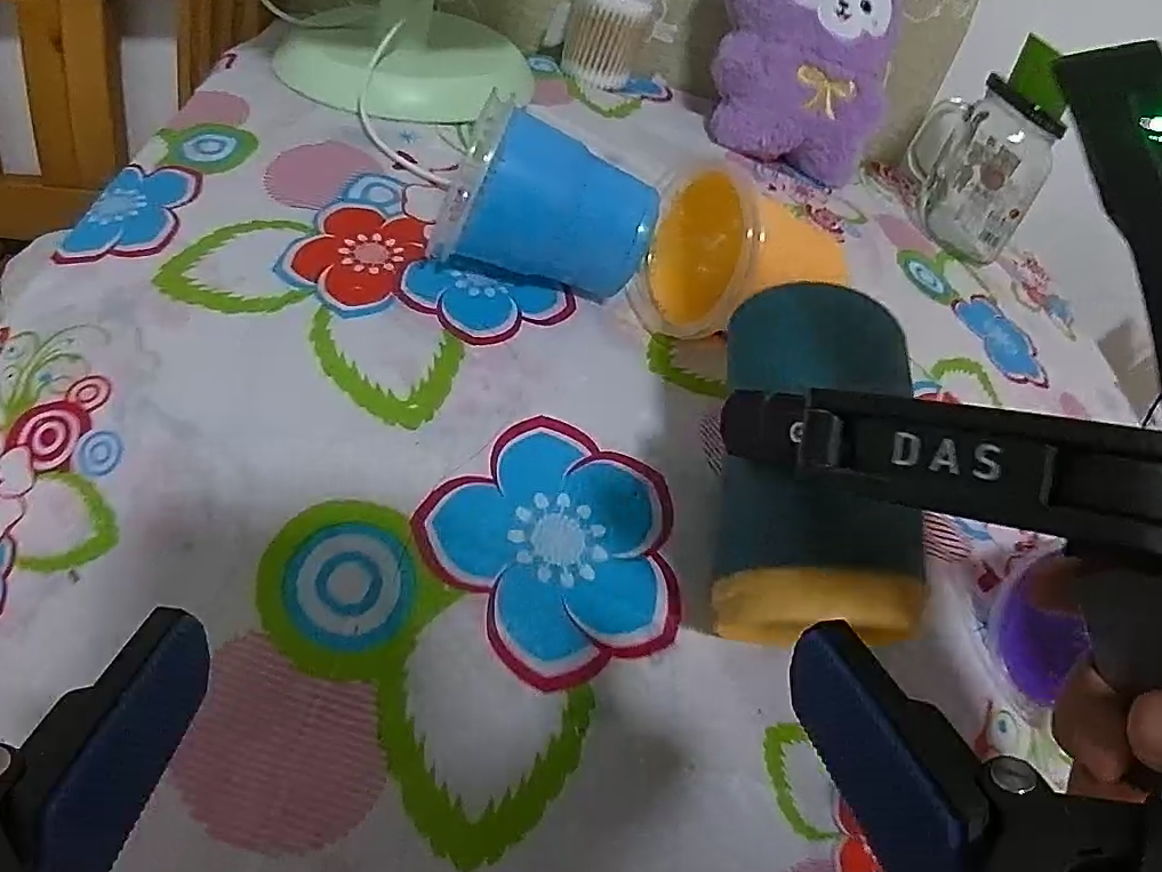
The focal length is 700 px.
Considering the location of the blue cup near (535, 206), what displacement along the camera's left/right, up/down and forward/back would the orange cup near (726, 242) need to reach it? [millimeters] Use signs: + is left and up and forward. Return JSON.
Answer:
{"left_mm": 82, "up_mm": 7, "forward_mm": -19}
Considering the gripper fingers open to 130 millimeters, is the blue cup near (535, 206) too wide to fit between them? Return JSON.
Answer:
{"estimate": false}
